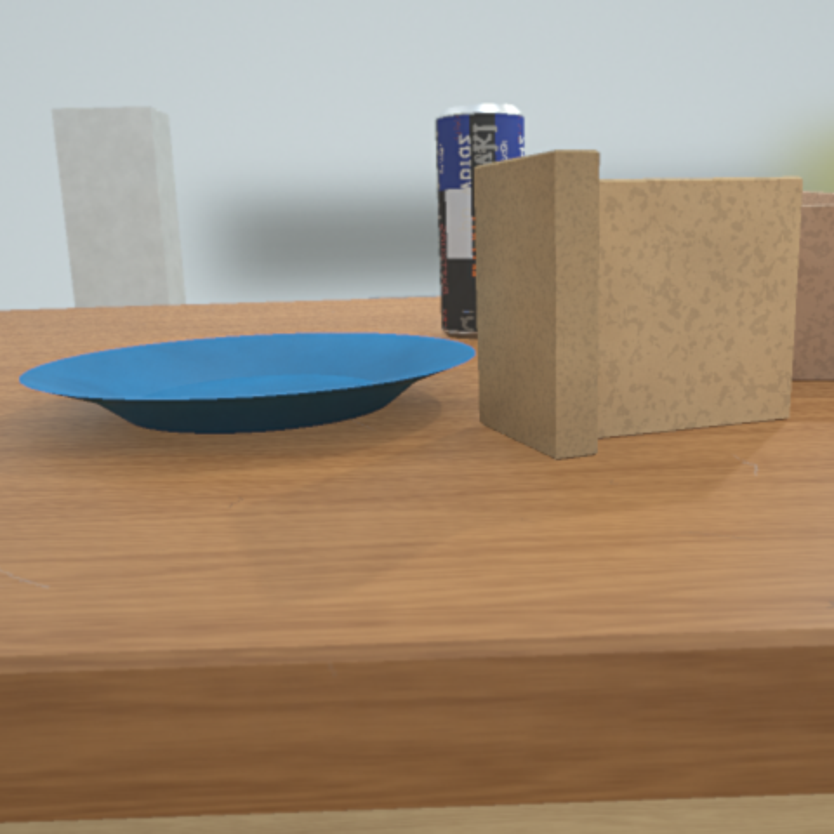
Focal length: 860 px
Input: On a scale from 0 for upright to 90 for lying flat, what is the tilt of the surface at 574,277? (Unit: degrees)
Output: 0
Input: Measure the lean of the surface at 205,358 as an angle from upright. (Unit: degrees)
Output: 67
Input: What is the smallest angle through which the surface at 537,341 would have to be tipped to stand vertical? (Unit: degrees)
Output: 0
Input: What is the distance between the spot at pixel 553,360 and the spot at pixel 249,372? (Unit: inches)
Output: 7
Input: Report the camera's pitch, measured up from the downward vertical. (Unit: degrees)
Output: 78
